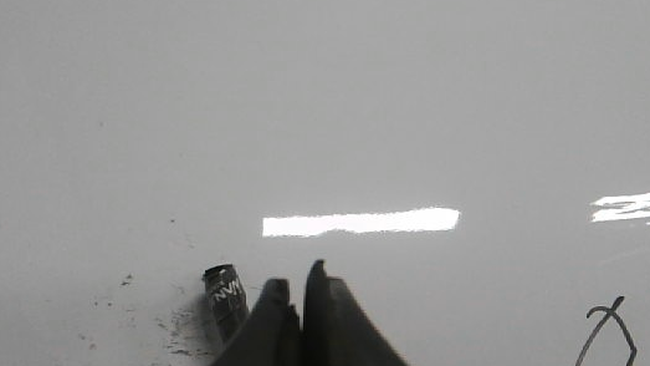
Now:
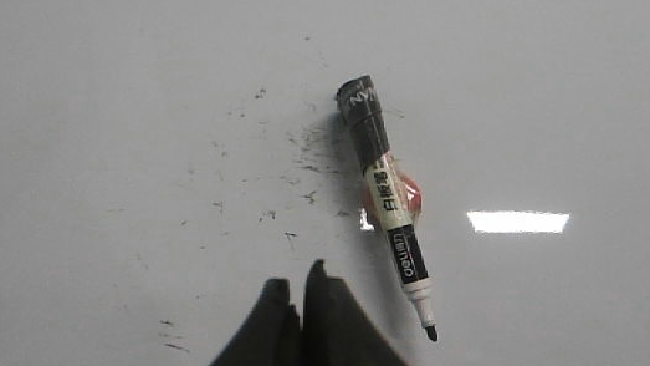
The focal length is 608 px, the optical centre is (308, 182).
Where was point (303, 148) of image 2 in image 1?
[173, 333]
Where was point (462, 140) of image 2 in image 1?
hidden
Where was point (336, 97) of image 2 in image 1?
[203, 278]
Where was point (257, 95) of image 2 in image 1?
[124, 282]
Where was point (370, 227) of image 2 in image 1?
out of view
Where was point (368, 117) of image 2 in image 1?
[231, 314]
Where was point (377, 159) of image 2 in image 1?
hidden
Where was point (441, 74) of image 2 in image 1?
[303, 248]
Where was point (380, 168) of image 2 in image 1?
hidden
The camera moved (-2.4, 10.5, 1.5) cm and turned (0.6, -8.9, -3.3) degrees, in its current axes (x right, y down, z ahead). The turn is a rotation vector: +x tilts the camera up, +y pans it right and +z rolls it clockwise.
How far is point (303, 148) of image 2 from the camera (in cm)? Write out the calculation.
Same point in image 1: (173, 333)
Lens distortion: small
With the camera's turn undone = (173, 333) rotated by (-0.6, 8.9, 3.3) degrees = (261, 331)
Shift in y = 331 - 148 = 183 px
Pixels from centre = 331 - 182 = 149 px
Depth = (focal length * move down - pixels from centre * move ahead) / shift = (608 * 10.5 - 149 * 1.5) / 183 = (6384 - 223.5) / 183 = 6160.5 / 183 = 33.7 cm
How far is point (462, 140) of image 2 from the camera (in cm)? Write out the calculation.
Same point in image 1: hidden, so can't triangulate
Depth: about 33.8 cm
